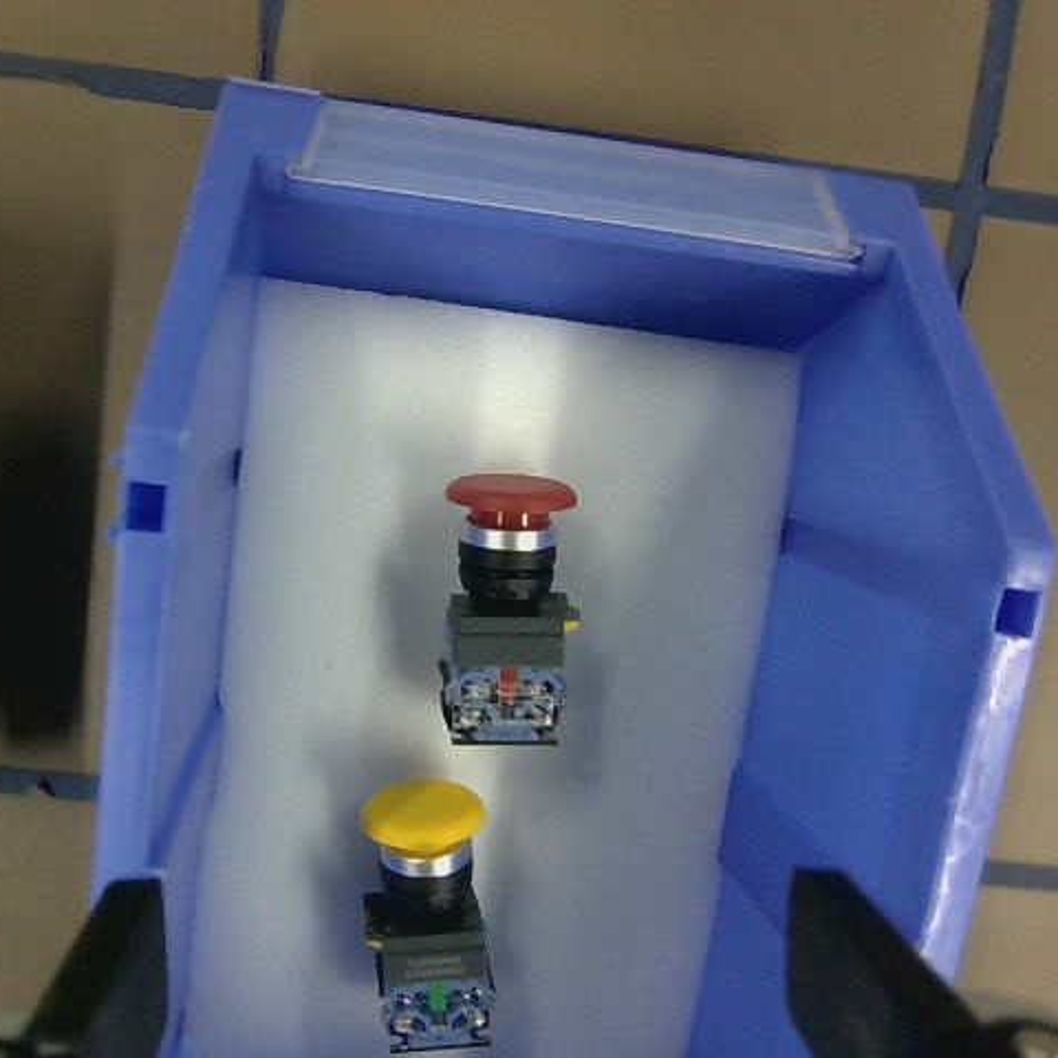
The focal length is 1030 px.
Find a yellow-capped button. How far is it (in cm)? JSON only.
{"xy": [426, 816], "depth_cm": 31.4}
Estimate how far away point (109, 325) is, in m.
0.342
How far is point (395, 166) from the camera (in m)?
0.277
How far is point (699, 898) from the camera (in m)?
0.343
